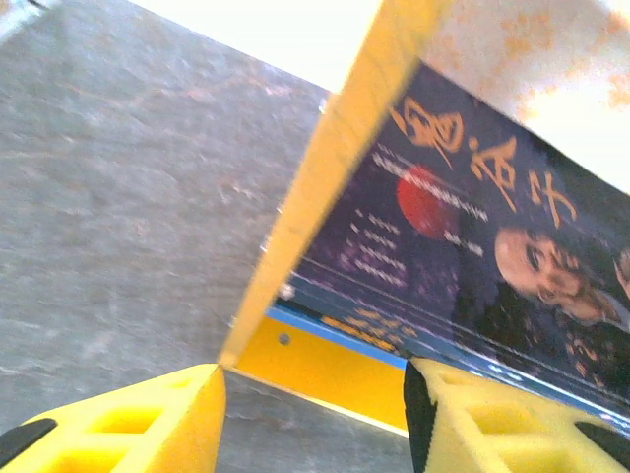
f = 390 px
- distance from the book cover at 472,236 to the point at 209,73: 40 cm
- distance from the point at 557,137 to the point at 216,278: 47 cm
- distance from the point at 341,95 to the point at 441,442: 7 cm
- distance from the point at 279,315 to the point at 415,326: 7 cm
